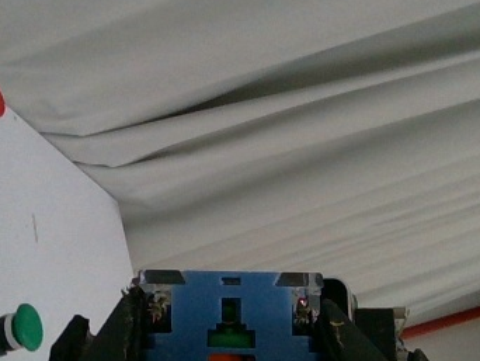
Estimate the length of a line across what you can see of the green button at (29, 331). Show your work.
Real size ≈ 3.3 cm
Opposite edges: (18, 309), (37, 347)
Apparent size = √((37 - 18)² + (347 - 309)²) = 42 px
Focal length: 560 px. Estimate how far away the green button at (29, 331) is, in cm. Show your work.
Depth = focal length × real size / apparent size = 560 × 3.3 / 42 = 44.0 cm
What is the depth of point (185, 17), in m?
0.600
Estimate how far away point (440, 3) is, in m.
0.658
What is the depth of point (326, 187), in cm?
104.7
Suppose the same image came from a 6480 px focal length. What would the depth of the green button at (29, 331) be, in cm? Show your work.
Depth = focal length × real size / apparent size = 6480 × 3.3 / 42 = 509.1 cm
